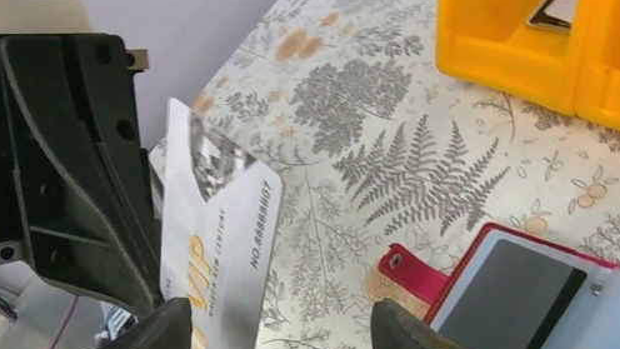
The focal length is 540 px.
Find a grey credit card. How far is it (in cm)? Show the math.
Position in the image: (511, 304)
Opposite edges: (472, 277), (552, 329)
Span in the image = √((552 - 472)² + (329 - 277)²) = 95 px
Real span ≈ 5.1 cm
Distance = focal length × real span / span in the image = 540 × 5.1 / 95 = 29.0 cm
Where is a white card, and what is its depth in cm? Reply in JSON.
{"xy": [221, 187], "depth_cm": 14.9}
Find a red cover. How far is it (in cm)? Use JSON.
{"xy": [401, 267], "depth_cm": 33.4}
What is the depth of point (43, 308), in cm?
73.2
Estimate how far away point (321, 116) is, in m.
0.52
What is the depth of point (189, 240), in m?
0.17
